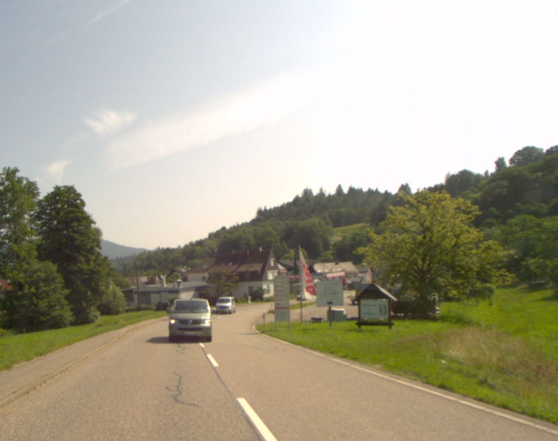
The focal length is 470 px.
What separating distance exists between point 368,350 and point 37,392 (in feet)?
34.6

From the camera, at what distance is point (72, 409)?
22.2 feet

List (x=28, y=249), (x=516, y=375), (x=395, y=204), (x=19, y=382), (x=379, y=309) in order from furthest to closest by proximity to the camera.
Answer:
1. (x=28, y=249)
2. (x=395, y=204)
3. (x=379, y=309)
4. (x=516, y=375)
5. (x=19, y=382)

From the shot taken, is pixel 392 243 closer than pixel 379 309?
No

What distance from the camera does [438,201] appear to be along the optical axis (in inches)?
1629

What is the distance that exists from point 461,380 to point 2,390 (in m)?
9.41

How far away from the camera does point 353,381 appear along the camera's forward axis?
34.3ft

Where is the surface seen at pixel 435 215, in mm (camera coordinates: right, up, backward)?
(11979, 10, -42623)

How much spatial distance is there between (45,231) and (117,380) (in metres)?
63.4

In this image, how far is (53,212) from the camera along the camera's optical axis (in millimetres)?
68008

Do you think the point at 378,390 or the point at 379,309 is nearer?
the point at 378,390

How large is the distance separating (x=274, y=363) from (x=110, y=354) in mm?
5827

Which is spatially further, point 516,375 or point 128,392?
point 516,375

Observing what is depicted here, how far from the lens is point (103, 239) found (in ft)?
246

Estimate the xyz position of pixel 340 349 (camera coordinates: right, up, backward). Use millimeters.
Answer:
(1947, -4373, -16156)

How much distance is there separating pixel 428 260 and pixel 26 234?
4508 cm

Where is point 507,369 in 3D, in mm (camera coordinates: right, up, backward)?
(5151, -3537, -11910)

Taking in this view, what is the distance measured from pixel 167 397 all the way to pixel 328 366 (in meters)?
5.83

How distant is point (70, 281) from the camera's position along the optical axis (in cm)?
6255

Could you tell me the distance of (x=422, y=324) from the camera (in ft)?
101

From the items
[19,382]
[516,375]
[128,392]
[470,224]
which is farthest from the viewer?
[470,224]

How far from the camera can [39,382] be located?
29.1 feet

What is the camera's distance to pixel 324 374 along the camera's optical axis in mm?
11425
